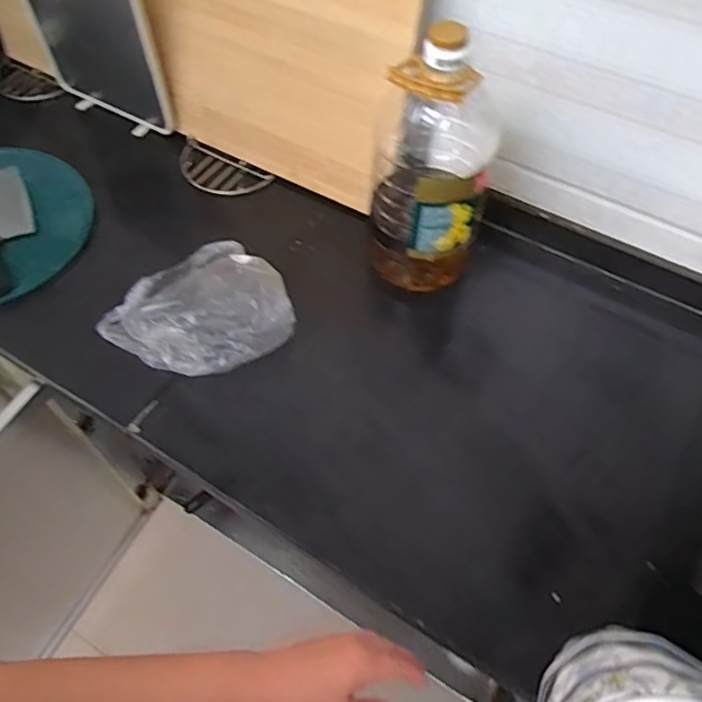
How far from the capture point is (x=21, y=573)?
1075mm

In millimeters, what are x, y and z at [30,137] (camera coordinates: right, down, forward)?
(-620, -413, 1159)

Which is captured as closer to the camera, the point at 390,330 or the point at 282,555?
the point at 390,330

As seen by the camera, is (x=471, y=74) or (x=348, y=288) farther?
(x=348, y=288)

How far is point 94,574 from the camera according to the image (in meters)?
1.245

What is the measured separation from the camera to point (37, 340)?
3.205 feet

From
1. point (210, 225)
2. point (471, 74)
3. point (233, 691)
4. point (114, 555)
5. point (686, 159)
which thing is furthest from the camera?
point (114, 555)

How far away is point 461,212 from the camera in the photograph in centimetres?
76.7

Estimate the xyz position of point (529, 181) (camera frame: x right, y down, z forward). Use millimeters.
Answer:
(258, -245, 867)

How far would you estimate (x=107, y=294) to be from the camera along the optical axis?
3.177ft

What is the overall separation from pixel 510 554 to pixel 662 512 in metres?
0.188

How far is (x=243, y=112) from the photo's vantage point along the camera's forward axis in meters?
1.043

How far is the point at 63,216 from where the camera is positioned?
986 mm

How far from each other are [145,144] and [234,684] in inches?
37.37

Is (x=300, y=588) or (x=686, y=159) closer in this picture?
(x=686, y=159)

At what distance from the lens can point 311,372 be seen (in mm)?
863

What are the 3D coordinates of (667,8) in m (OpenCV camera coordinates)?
(0.337, -0.365, 0.637)

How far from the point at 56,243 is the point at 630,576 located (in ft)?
3.007

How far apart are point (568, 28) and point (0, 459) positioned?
961mm

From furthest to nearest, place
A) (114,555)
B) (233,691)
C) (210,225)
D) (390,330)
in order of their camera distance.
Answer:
1. (114,555)
2. (210,225)
3. (390,330)
4. (233,691)

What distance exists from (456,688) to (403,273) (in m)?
0.836

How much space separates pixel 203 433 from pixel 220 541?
607mm

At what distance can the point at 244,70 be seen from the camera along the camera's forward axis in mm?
996
